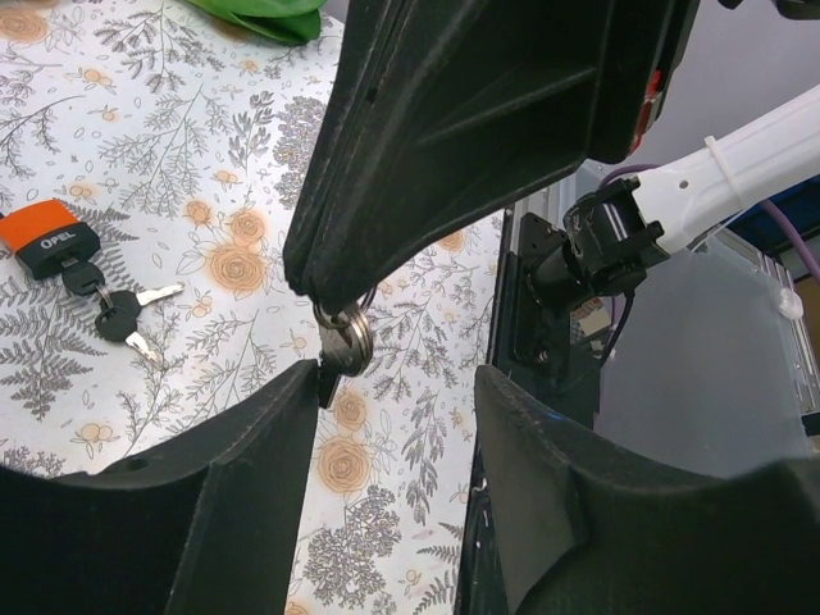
<question>If a background remover erased everything farther away than the nearer of the orange padlock at (45, 237) and the key at (341, 346), would the orange padlock at (45, 237) be erased?</question>
<answer>Yes.</answer>
<question>With the photo rotated by one half turn, is the key at (341, 346) to the right or left of the orange padlock at (45, 237)?</question>
<answer>Left.</answer>
<question>An arrow drawn on the photo from the orange padlock at (45, 237) to the key at (341, 346) points which way horizontally, left or right?</question>
<answer>Right.</answer>
<question>If depth is the z coordinate along the optical axis, pointing away from the lens, is the depth of the key at (341, 346) lower than that of the orange padlock at (45, 237)?</question>
<answer>Yes.</answer>
